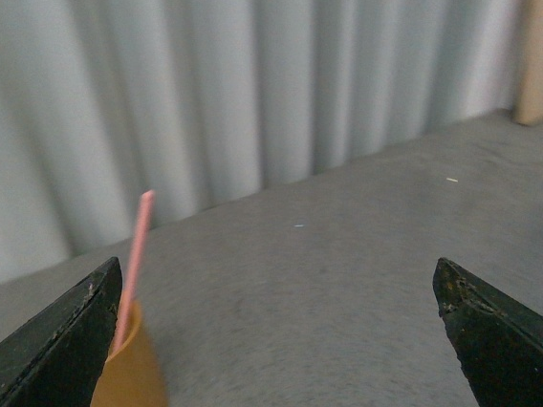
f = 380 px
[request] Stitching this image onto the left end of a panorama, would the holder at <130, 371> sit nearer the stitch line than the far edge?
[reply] no
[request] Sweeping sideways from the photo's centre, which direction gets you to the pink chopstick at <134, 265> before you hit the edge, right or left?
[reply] left
